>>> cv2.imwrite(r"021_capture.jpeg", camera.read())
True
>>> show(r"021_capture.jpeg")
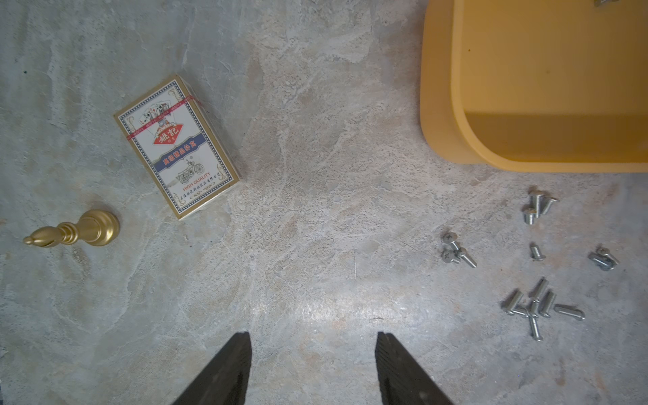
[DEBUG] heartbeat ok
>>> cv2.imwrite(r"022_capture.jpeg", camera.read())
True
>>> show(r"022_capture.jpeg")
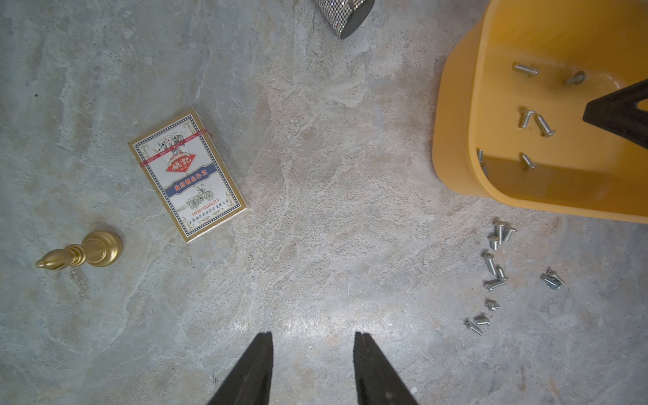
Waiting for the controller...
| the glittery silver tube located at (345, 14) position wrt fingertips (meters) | 0.022 to the right, then 0.137 up, then 0.164 forward |
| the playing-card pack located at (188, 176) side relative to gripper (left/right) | left |
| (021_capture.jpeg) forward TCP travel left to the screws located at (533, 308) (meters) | 0.088 |
